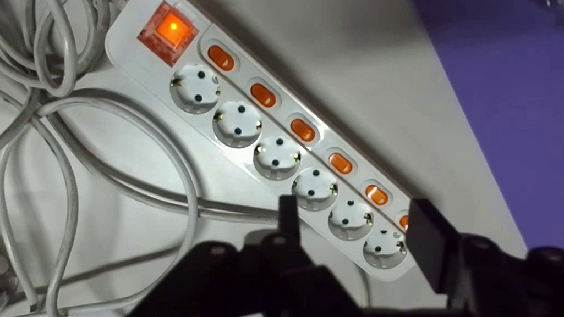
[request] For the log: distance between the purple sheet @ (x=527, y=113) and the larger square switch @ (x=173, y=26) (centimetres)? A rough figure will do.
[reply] 30 cm.
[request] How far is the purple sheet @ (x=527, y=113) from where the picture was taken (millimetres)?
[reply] 350 mm.
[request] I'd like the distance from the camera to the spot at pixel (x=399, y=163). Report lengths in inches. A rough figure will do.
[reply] 14 in.
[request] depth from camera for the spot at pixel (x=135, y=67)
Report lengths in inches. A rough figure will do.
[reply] 12 in.
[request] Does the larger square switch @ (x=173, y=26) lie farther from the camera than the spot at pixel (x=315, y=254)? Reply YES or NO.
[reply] NO.
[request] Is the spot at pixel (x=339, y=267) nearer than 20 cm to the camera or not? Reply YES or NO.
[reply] NO.
